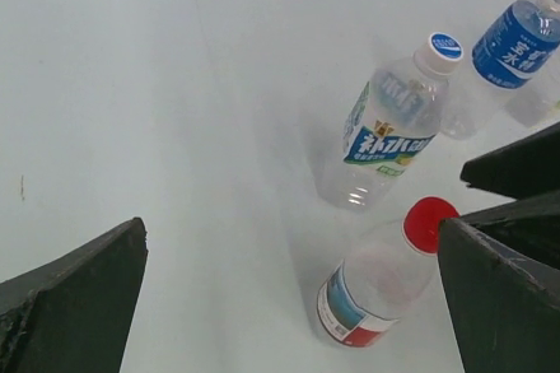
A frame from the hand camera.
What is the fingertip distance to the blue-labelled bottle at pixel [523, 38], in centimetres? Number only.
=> 41.9
